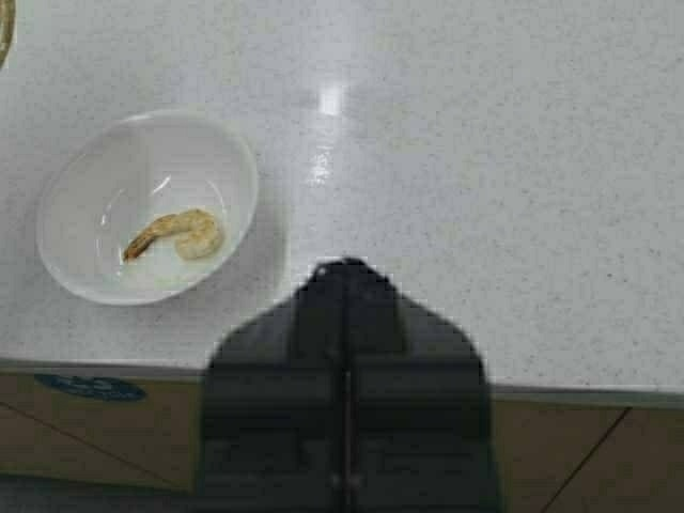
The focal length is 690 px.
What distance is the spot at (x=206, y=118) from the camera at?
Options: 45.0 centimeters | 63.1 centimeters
45.0 centimeters
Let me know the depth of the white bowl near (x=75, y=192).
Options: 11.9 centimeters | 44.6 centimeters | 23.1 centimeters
44.6 centimeters
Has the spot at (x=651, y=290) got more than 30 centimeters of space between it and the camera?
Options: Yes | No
Yes
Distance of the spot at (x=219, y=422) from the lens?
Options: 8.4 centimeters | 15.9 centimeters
8.4 centimeters
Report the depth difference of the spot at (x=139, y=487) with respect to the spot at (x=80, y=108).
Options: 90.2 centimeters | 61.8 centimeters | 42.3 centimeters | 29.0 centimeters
61.8 centimeters
